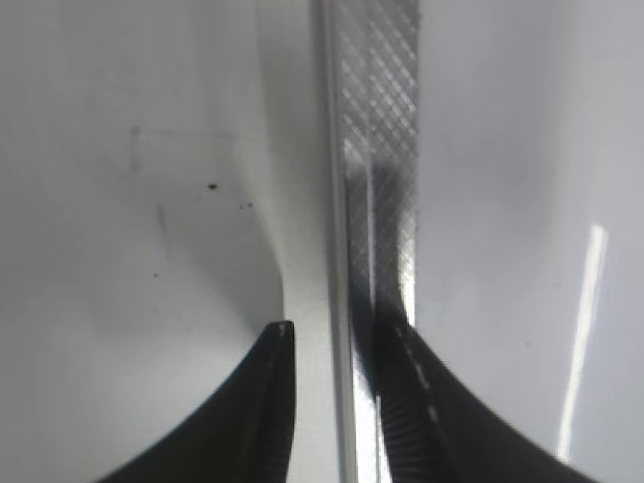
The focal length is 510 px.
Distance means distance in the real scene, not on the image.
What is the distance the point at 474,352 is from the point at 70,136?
10.2 centimetres

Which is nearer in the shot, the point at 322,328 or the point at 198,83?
the point at 198,83

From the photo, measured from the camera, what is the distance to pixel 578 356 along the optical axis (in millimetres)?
131

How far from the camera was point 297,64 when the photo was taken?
96 mm

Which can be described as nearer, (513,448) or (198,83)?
(513,448)

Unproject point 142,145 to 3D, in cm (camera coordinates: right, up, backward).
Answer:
(-3.5, 1.9, -9.9)

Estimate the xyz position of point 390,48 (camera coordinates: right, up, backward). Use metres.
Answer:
(0.013, 0.036, -0.094)

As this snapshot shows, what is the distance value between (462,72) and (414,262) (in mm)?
40

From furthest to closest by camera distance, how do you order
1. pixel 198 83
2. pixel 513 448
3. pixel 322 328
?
pixel 322 328 > pixel 198 83 > pixel 513 448

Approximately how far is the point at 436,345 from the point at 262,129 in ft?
0.221

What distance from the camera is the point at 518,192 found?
0.111 metres

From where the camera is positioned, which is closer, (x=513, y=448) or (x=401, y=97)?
(x=513, y=448)

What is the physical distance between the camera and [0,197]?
0.103 m

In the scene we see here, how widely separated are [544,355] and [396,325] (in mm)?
40

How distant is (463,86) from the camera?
0.099 meters

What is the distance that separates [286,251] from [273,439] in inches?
1.53

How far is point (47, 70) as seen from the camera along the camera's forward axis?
0.092 meters

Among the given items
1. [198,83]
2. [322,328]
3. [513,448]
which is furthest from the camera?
[322,328]

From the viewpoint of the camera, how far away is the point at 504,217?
0.113m

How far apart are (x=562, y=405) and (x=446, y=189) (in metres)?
0.072

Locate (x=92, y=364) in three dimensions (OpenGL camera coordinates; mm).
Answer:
(-53, -29, -120)

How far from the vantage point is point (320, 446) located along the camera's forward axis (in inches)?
5.29

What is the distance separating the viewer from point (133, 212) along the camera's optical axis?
104mm
